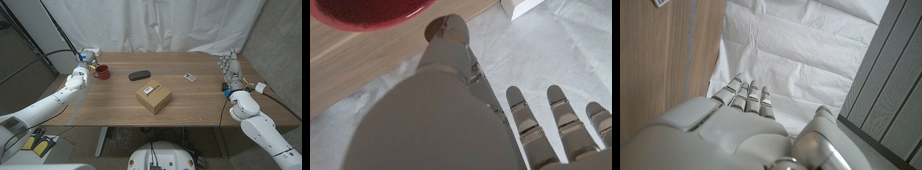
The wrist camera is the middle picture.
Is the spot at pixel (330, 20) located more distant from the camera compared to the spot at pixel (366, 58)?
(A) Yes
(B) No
(B) No
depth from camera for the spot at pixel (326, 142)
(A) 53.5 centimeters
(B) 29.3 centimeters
(A) 53.5 centimeters
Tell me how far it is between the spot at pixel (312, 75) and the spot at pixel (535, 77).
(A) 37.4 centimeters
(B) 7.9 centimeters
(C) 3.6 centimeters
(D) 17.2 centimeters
(A) 37.4 centimeters
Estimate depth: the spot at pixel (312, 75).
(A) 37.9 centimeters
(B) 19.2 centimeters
(A) 37.9 centimeters
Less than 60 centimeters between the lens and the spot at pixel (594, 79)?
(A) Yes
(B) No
(A) Yes
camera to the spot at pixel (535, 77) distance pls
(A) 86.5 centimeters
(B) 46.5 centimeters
(B) 46.5 centimeters
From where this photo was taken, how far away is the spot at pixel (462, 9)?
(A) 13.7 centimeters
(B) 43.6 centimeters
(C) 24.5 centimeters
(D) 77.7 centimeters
(B) 43.6 centimeters
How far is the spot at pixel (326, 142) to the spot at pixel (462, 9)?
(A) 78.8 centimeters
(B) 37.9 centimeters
(B) 37.9 centimeters
